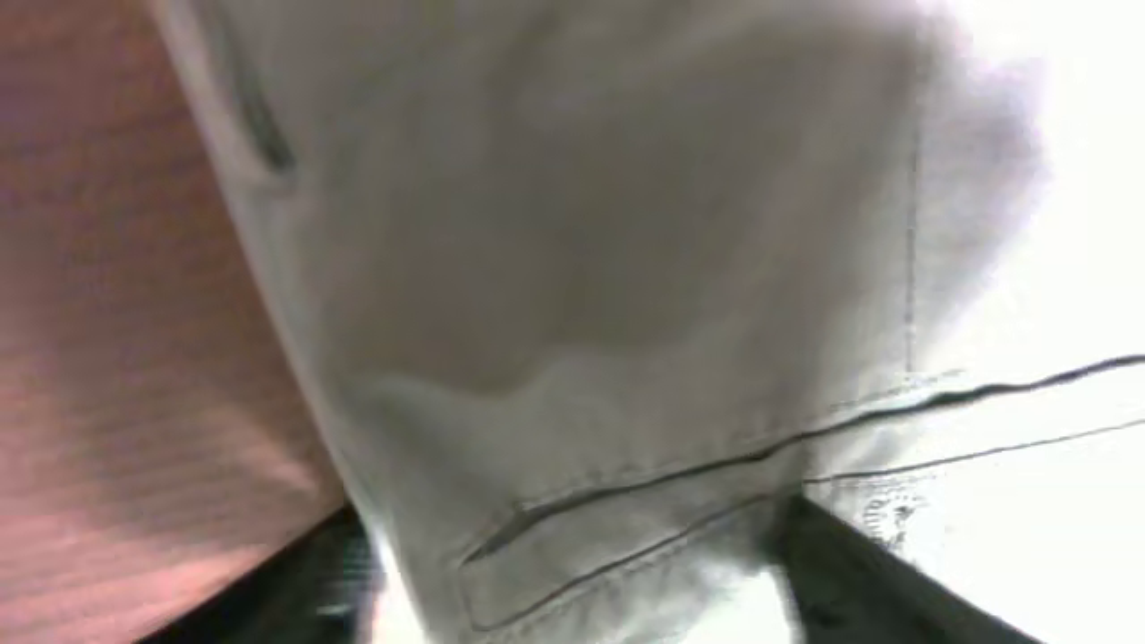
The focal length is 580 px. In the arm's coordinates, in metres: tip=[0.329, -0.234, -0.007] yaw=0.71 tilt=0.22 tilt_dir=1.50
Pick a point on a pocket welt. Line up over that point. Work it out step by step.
Pocket welt: at (618, 526)
Spot straight below the gripper: (569, 523)
Offset right in the image ≈ 0.008 m
Offset up in the image ≈ -0.002 m
Image right, in the arm's axes = (cos(yaw), sin(yaw)) = (cos(0.71), sin(0.71)) = (0.758, 0.652)
Image up, in the arm's axes = (-sin(yaw), cos(yaw)) = (-0.652, 0.758)
Move = offset right * image right + offset up * image up = 0.008 * (0.758, 0.652) + (-0.002) * (-0.652, 0.758) = (0.007, 0.004) m
Target = tip + move = (0.329, -0.234) + (0.007, 0.004) = (0.336, -0.230) m
Length of the move = sqrt(0.007^2 + 0.004^2) = 0.008 m
Already lined up (within 0.02 m)? 0.008 < 0.02, so yes
